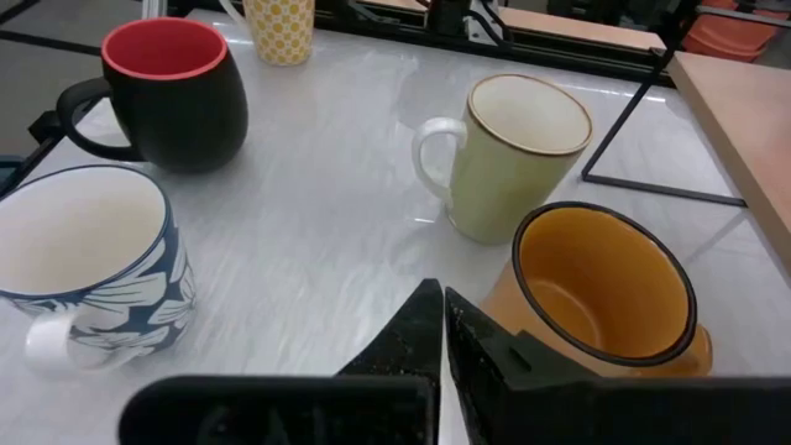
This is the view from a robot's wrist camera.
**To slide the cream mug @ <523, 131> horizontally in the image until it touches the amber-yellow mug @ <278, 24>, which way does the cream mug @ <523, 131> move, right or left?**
left

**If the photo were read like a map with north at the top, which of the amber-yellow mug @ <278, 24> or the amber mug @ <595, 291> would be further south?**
the amber mug

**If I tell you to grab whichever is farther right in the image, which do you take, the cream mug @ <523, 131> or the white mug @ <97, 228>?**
the cream mug

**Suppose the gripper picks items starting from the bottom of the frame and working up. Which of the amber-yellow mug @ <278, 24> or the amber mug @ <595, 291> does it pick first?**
the amber mug

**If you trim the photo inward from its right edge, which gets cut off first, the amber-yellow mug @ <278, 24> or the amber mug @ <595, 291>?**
the amber mug

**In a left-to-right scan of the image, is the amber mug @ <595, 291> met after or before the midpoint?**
after

